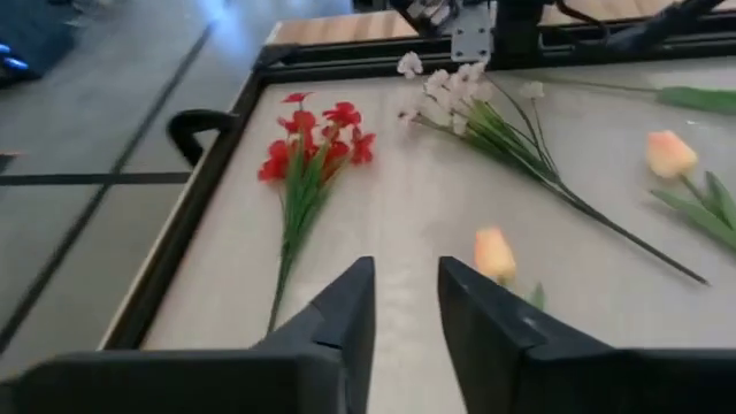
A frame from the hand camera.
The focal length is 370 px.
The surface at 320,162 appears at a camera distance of 43 centimetres.
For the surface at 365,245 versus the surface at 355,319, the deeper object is the surface at 365,245.
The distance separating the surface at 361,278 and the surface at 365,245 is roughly 28 centimetres.
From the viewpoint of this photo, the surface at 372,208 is 39 centimetres away.
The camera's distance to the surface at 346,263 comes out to 36 centimetres.
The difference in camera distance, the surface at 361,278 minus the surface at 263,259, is -29 centimetres.
